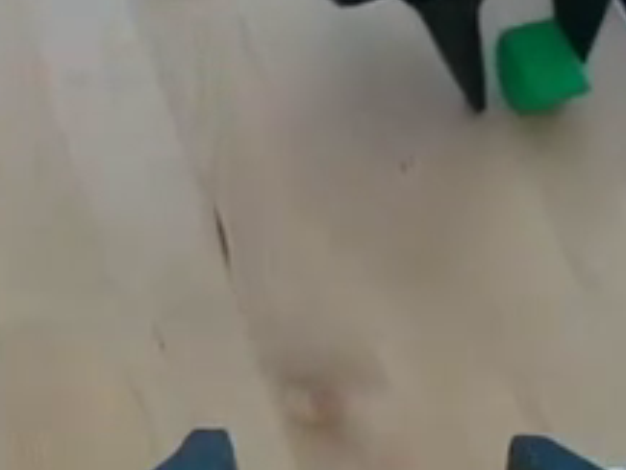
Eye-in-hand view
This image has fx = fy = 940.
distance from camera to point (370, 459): 353 millimetres
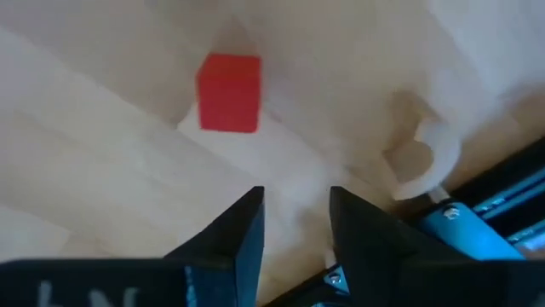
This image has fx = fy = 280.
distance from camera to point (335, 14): 135 millimetres
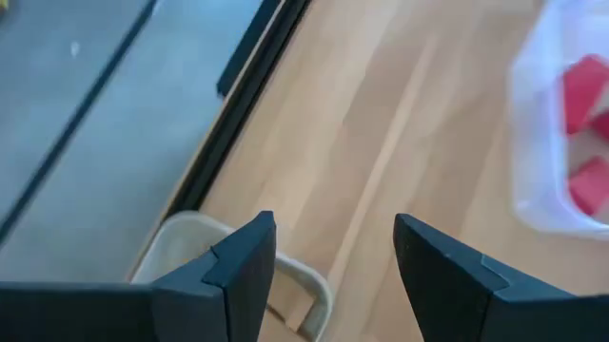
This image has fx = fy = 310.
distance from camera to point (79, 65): 1569 millimetres
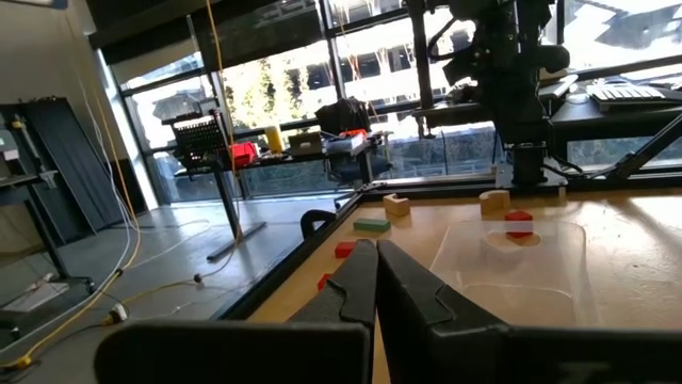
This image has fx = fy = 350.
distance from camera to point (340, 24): 3256 millimetres
